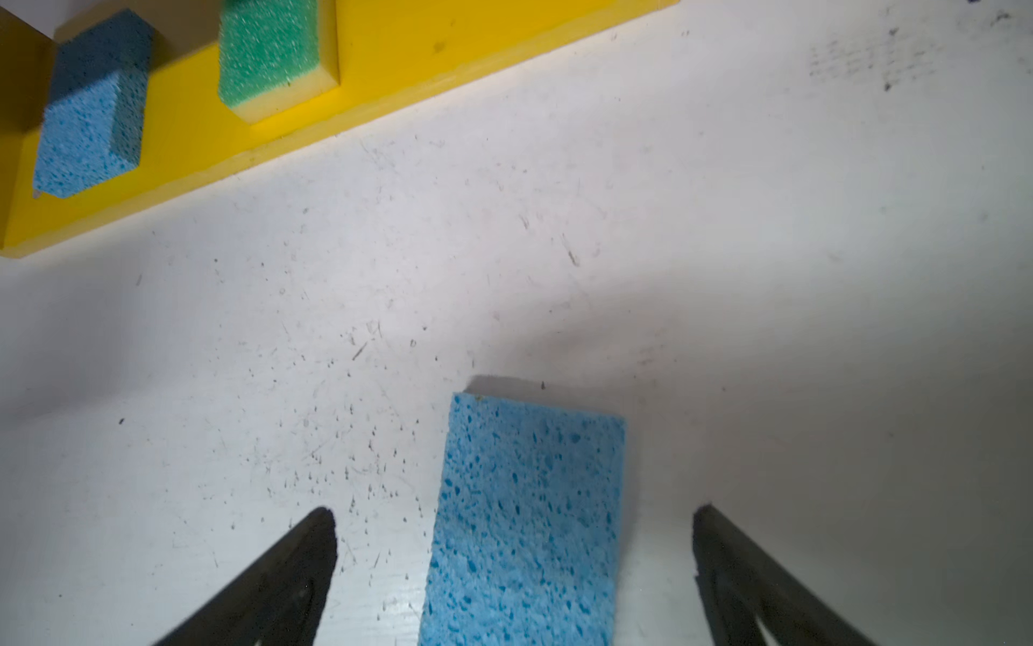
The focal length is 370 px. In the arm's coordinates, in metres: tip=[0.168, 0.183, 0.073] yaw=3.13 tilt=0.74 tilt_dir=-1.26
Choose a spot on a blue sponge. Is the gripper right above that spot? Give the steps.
Blue sponge: at (522, 580)
Going straight down, the gripper lands at: (548, 481)
Offset right in the image ≈ -0.011 m
Offset up in the image ≈ -0.034 m
Image right, in the arm's axes = (cos(yaw), sin(yaw)) = (cos(3.13), sin(3.13)) = (-1.000, 0.012)
Image up, in the arm's axes = (-sin(yaw), cos(yaw)) = (-0.012, -1.000)
Move = offset right · image right + offset up · image up = -0.011 · (-1.000, 0.012) + (-0.034) · (-0.012, -1.000) = (0.011, 0.034) m
Target = tip + move = (0.168, 0.183) + (0.011, 0.034) = (0.179, 0.217) m
Distance to move = √(0.011² + 0.034²) = 0.036 m
Lined up (within 0.02 m)? 0.036 ≥ 0.02, so no
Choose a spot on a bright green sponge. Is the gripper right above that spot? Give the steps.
Bright green sponge: at (277, 36)
Going straight down, the gripper lands at: (548, 481)
Offset right in the image ≈ -0.151 m
Offset up in the image ≈ 0.224 m
Image right, in the arm's axes = (cos(yaw), sin(yaw)) = (cos(3.13), sin(3.13)) = (-1.000, 0.012)
Image up, in the arm's axes = (-sin(yaw), cos(yaw)) = (-0.012, -1.000)
Move = offset right · image right + offset up · image up = -0.151 · (-1.000, 0.012) + 0.224 · (-0.012, -1.000) = (0.148, -0.226) m
Target = tip + move = (0.168, 0.183) + (0.148, -0.226) = (0.316, -0.043) m
Distance to move = √(0.148² + (-0.226)²) = 0.270 m
Lined up (within 0.02 m)? 0.270 ≥ 0.02, so no
